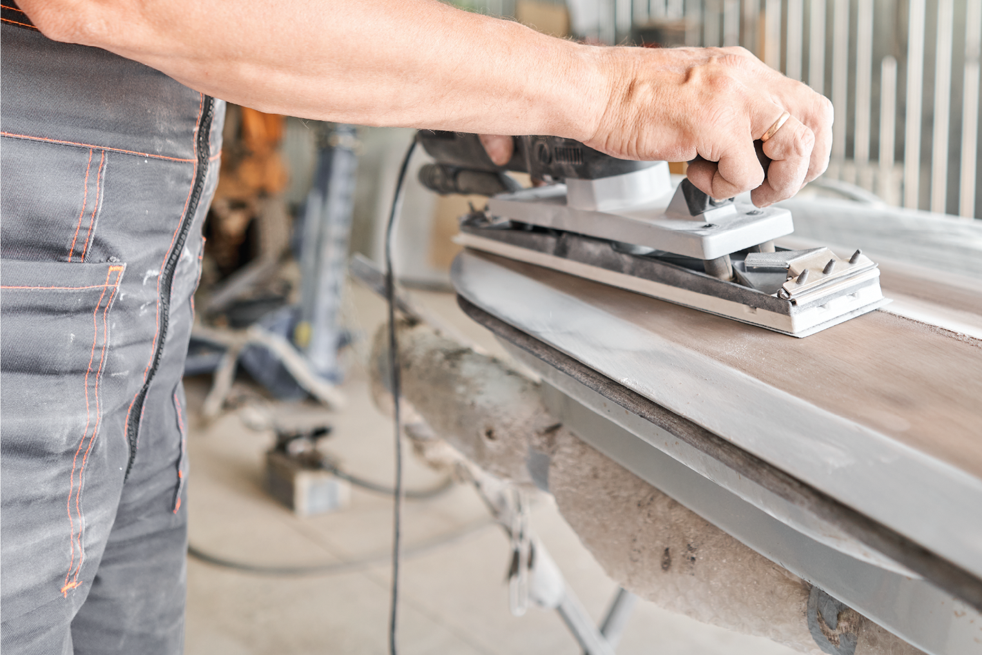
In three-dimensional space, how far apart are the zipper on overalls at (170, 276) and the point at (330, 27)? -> 9.8 in
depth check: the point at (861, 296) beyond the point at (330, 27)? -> yep
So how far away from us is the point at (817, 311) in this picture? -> 28.1 in
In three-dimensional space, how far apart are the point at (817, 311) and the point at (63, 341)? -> 18.3 in
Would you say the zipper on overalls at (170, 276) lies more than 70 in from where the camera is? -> nope
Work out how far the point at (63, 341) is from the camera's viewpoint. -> 24.7 in
